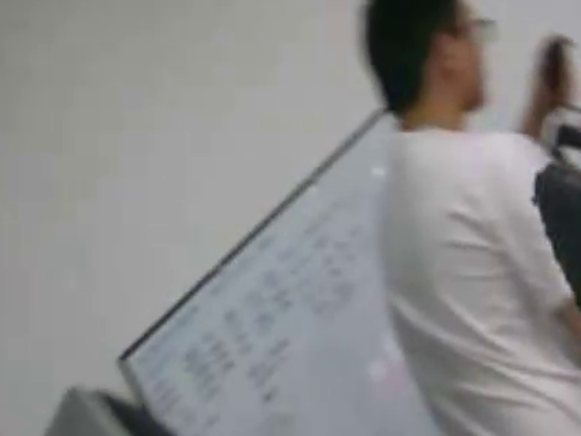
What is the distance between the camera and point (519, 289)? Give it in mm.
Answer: Roughly 1083 mm.
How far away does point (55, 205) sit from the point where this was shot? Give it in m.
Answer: About 2.498 m.
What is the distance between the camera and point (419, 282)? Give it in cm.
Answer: I'd estimate 111.4 cm.
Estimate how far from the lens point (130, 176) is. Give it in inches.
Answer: Point (130, 176) sits about 102.9 in away.
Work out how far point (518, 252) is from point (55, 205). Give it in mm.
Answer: That's roughly 1866 mm.
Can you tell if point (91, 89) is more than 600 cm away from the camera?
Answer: nope
